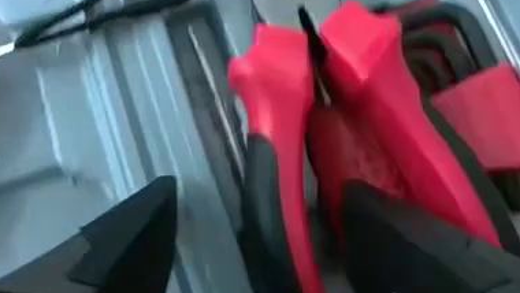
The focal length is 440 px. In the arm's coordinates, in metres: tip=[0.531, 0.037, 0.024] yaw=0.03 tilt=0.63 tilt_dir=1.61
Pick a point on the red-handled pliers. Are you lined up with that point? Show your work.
Red-handled pliers: at (304, 91)
Where the gripper would land if lowered straight down: (259, 197)
Offset right in the image ≈ 0.009 m
Offset up in the image ≈ 0.020 m
Image right, in the arm's axes = (cos(yaw), sin(yaw)) = (cos(0.03), sin(0.03)) = (1.000, 0.030)
Image up, in the arm's axes = (-sin(yaw), cos(yaw)) = (-0.030, 1.000)
Move = offset right · image right + offset up · image up = 0.009 · (1.000, 0.030) + 0.020 · (-0.030, 1.000) = (0.008, 0.020) m
Target = tip + move = (0.531, 0.037) + (0.008, 0.020) = (0.539, 0.057) m
Length of the move = √(0.008² + 0.020²) = 0.022 m
Lined up (within 0.02 m)? 0.022 ≥ 0.02, so no
